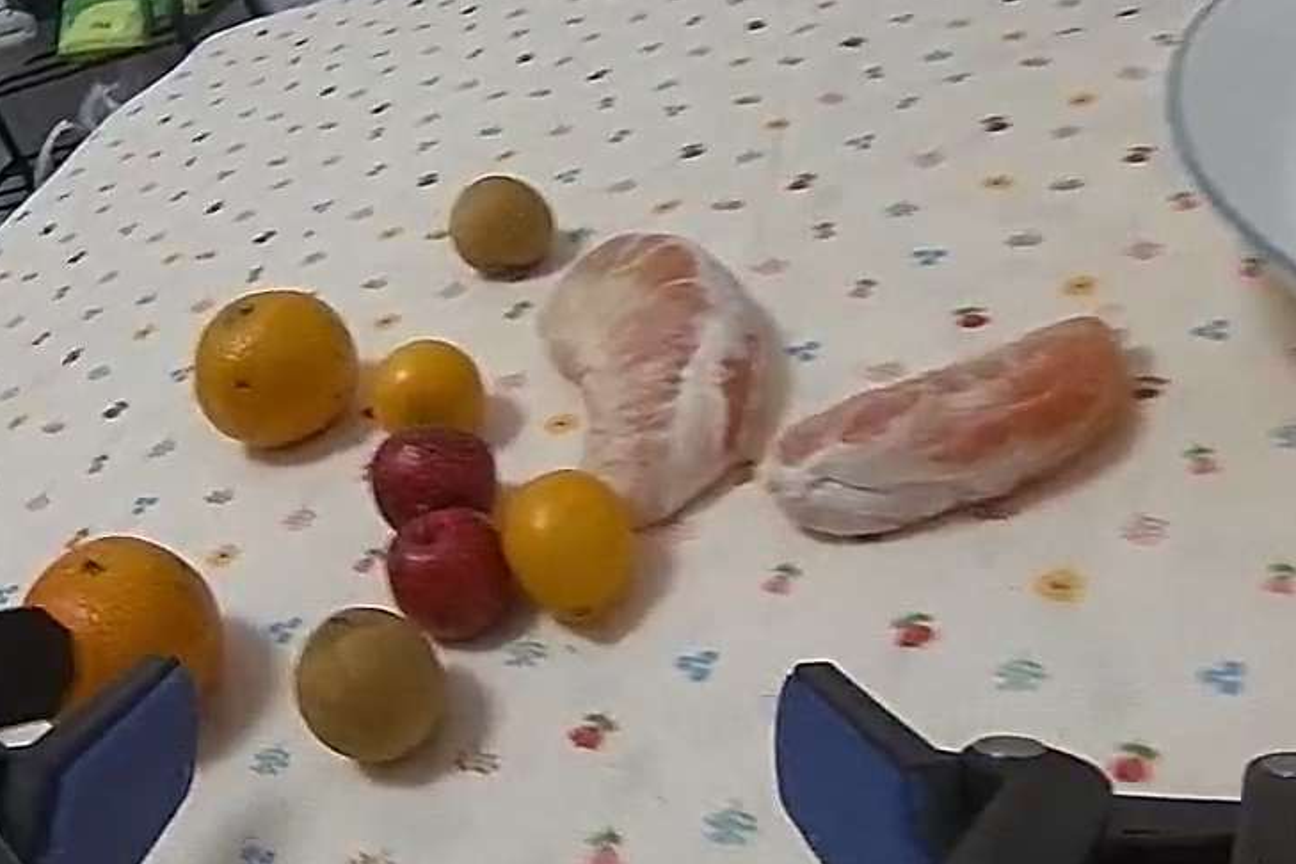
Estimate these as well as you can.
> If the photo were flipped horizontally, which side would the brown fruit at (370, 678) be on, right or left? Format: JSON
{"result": "right"}
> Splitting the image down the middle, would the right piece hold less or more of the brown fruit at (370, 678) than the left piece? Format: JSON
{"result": "less"}
